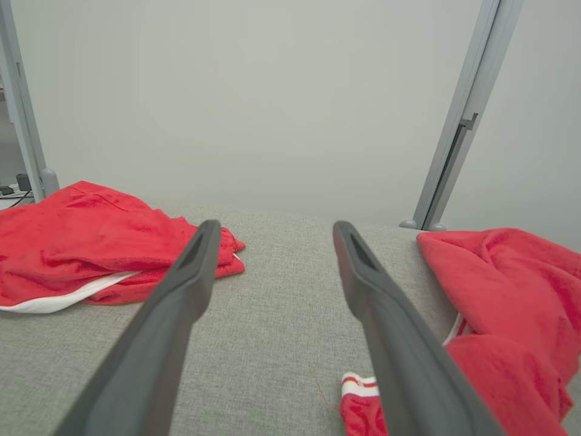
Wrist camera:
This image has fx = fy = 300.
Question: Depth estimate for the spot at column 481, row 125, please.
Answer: About 23.7 inches.

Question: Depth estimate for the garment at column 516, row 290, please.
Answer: About 8.7 inches.

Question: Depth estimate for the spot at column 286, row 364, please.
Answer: About 8.4 inches.

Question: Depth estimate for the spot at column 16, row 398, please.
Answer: About 6.9 inches.

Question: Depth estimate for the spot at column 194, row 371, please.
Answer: About 8.0 inches.

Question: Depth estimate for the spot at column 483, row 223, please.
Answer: About 27.4 inches.

